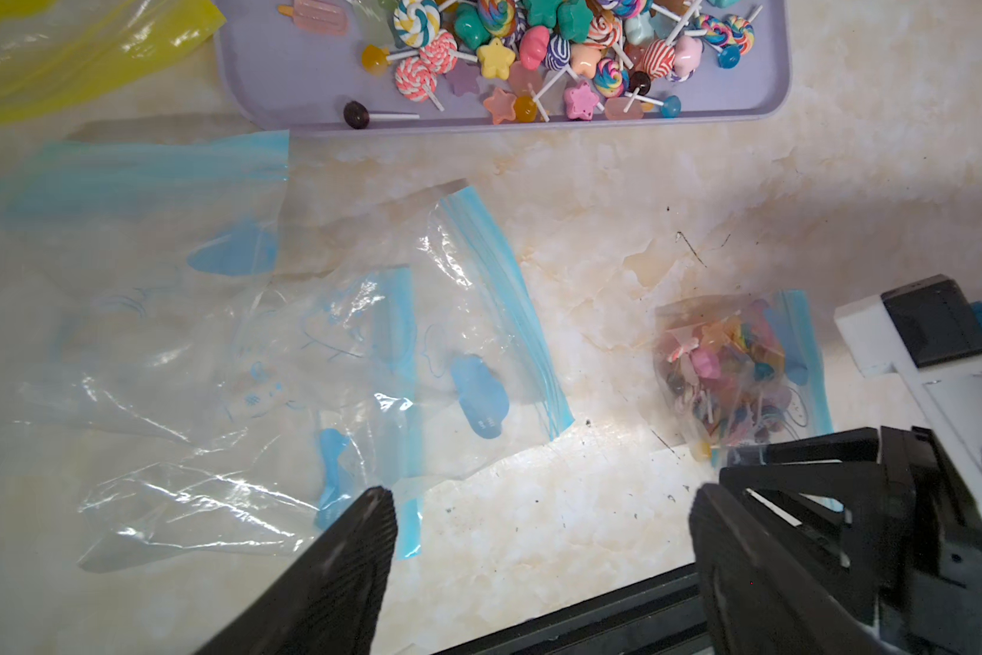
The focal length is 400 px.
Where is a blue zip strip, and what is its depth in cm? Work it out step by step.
Pixel: (464, 207)
Endpoints: (459, 191), (568, 426)
Span in the image = sqrt((568 - 459)**2 + (426 - 191)**2) = 259 px
Actual span ~ 16.4 cm
Depth = focal length * actual span / span in the image = 400 * 16.4 / 259 = 25.3 cm
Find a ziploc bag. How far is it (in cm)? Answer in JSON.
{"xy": [739, 361], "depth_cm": 30.2}
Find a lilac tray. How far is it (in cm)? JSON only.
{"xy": [295, 74], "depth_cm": 22.5}
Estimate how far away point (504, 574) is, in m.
0.264
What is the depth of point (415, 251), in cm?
24.6
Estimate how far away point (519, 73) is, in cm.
24.9
